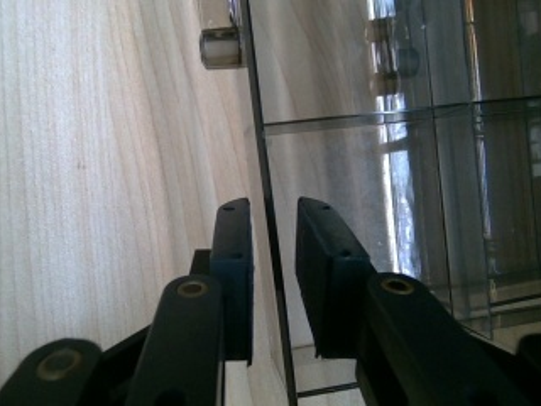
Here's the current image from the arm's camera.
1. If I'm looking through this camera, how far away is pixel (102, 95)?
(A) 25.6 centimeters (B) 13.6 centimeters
(B) 13.6 centimeters
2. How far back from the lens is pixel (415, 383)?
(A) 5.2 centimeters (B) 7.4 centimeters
(A) 5.2 centimeters
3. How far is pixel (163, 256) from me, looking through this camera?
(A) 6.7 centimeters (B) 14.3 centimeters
(B) 14.3 centimeters
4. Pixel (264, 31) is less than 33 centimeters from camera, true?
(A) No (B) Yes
(B) Yes
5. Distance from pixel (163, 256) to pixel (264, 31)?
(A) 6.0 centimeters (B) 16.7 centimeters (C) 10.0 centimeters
(C) 10.0 centimeters
